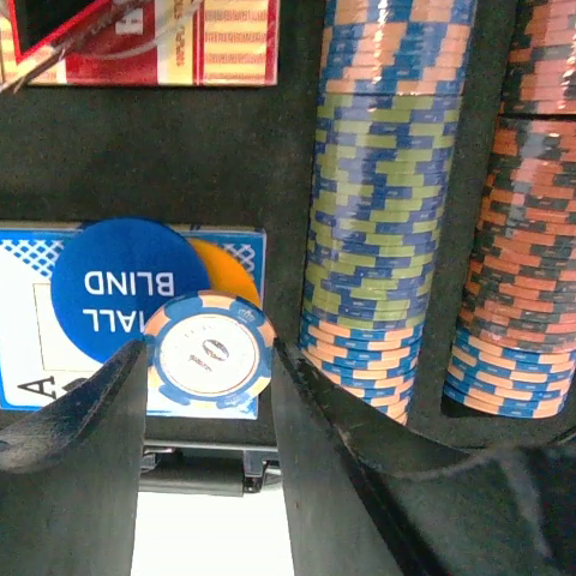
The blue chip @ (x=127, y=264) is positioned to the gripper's left.
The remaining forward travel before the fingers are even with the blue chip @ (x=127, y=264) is 1.9 cm.
